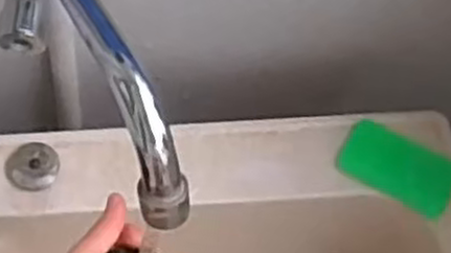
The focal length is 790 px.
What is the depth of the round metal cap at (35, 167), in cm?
74.6
